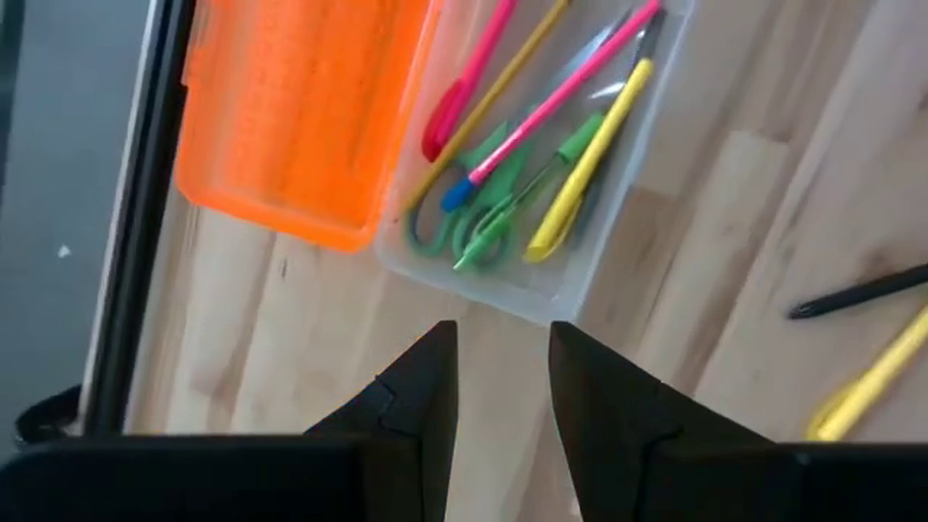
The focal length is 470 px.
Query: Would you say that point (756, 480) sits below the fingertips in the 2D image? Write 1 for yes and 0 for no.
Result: 1.
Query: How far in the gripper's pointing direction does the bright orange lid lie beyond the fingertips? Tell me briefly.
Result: 23.7 centimeters forward.
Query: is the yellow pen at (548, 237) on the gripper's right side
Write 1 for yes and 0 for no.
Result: 1
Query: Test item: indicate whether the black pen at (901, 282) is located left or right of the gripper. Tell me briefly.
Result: Right, as far as I can tell.
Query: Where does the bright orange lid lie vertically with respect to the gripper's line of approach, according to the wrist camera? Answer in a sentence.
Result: Nudge it 6.9 centimeters up.
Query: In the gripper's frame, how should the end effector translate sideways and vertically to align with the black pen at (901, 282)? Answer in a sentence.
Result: Go 24.2 centimeters right and 4.6 centimeters down.
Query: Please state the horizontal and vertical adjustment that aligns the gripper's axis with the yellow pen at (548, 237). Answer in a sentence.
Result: It's 4.0 centimeters right and 2.8 centimeters down.
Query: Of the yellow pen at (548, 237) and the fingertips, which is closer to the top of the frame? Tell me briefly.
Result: The yellow pen at (548, 237) is nearer the top of the frame than the fingertips.
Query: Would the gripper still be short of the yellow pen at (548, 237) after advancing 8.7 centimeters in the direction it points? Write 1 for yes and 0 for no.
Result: 1
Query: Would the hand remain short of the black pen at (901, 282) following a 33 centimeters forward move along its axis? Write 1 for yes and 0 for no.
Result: 0
